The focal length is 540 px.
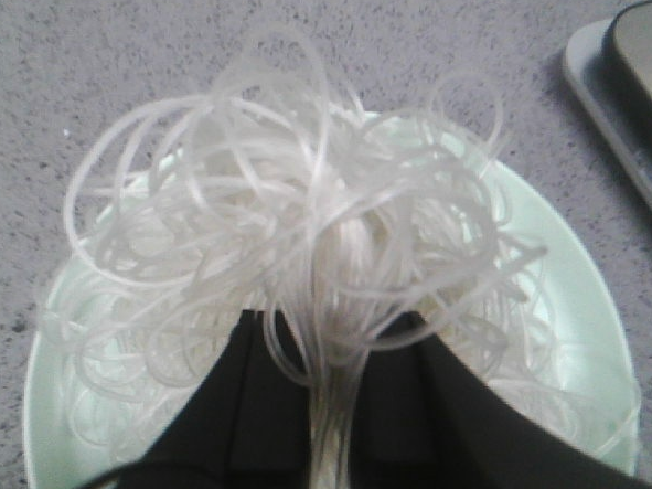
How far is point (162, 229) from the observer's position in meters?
0.150

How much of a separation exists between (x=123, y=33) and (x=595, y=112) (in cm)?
20.3

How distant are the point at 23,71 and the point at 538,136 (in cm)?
22.1

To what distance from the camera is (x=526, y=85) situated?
9.18 inches

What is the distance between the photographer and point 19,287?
0.196 meters

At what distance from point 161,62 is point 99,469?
16.4 centimetres

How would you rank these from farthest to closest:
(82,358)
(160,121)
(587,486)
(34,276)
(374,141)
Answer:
(160,121), (34,276), (82,358), (374,141), (587,486)

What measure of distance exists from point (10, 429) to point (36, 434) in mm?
27

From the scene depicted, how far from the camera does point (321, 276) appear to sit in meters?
0.107

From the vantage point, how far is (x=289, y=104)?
153 mm

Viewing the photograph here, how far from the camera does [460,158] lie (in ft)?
0.644

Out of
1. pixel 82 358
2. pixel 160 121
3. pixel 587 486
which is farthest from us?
pixel 160 121

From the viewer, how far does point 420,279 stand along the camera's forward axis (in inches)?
4.68

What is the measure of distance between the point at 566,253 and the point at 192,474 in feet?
0.495

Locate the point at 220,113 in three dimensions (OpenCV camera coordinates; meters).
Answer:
(-0.028, -0.035, 0.143)

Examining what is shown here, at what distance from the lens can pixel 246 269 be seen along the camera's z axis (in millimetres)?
126

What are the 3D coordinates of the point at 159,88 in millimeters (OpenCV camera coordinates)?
(-71, -67, 232)

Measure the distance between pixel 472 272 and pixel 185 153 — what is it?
0.080 metres

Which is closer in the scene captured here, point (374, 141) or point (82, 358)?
point (374, 141)

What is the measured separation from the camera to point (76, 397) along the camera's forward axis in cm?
16.8

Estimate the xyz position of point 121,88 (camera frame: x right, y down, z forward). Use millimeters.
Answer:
(-87, -66, 231)

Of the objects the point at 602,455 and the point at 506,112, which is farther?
the point at 506,112

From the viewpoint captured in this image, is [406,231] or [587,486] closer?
[587,486]
